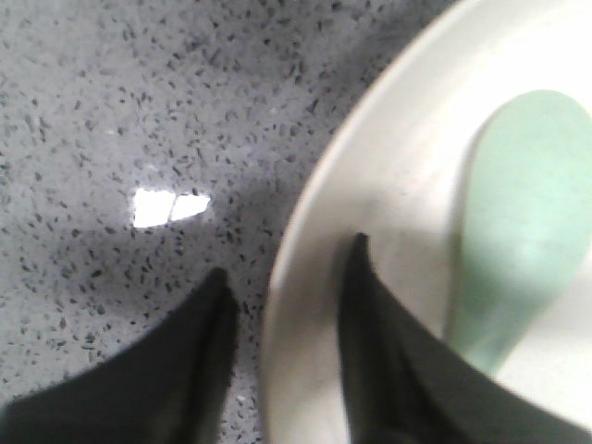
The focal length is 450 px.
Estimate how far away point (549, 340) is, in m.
0.134
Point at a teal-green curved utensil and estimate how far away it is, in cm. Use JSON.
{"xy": [527, 224], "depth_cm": 12.5}
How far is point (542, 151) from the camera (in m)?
0.122
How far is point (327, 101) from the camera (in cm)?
12.6
